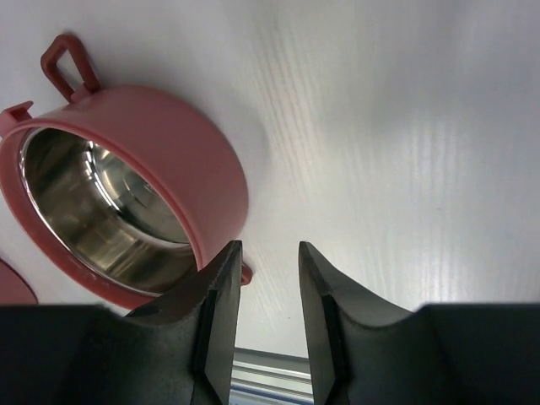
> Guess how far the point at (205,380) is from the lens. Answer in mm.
Somewhere near 72 mm.
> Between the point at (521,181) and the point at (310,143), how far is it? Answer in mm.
Roughly 110 mm.
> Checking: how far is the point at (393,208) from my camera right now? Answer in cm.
Estimated at 19.8 cm.
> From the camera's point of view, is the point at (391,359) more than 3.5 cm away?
yes
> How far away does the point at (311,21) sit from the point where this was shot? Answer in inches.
The camera is 6.2 in from the point at (311,21).
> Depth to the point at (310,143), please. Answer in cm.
About 19.3 cm.
